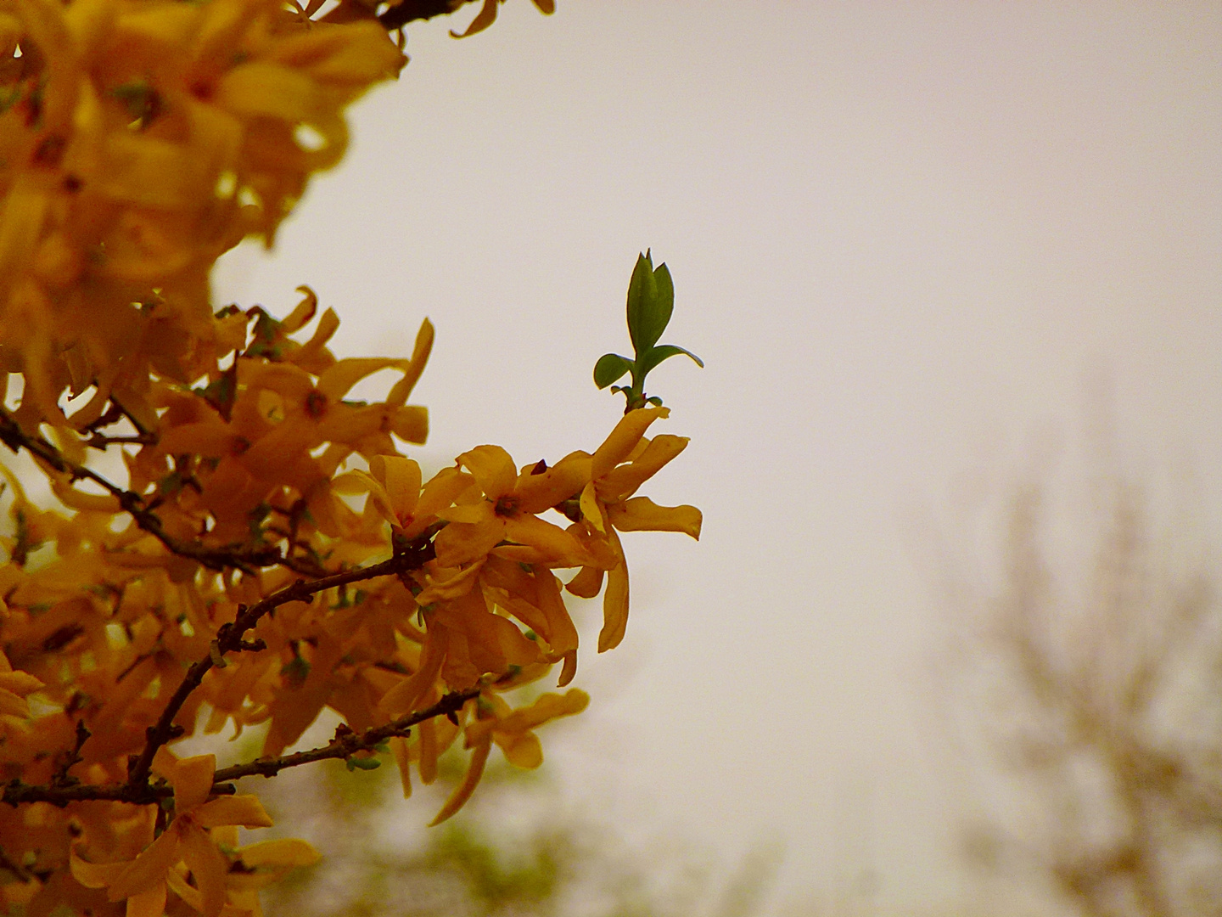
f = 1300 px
The estimated depth of the green leaf at [649, 302] from the camera is 0.202 m.
The estimated depth of the small green sprout at [643, 334] from the camera is 0.201 m.
The estimated depth of point [145, 505] from the camera is 0.220 m.
The estimated depth of the yellow petal at [615, 602] from the camera is 0.181 m.
